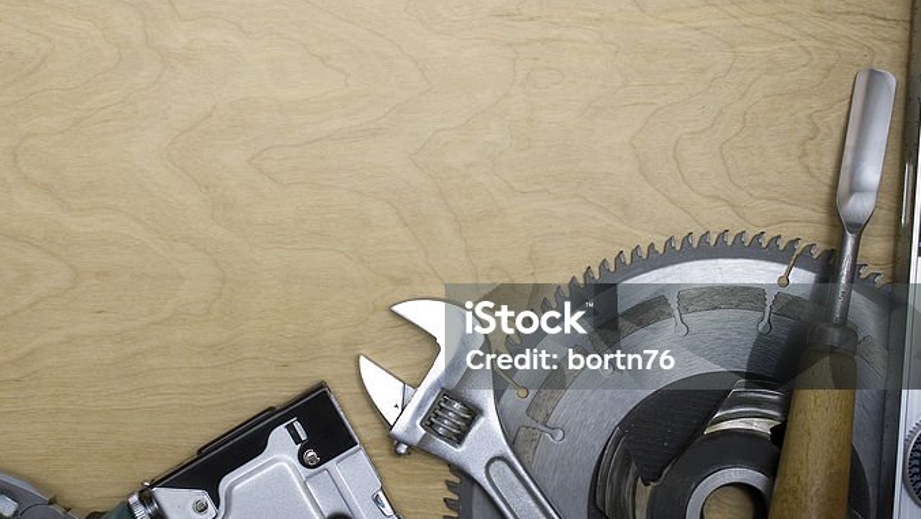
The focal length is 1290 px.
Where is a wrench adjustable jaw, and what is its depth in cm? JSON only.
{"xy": [441, 391], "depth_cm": 60.2}
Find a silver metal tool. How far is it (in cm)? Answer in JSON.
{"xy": [826, 379], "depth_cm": 58.0}
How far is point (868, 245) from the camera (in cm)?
61.1
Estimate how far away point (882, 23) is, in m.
0.609
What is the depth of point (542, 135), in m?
0.609
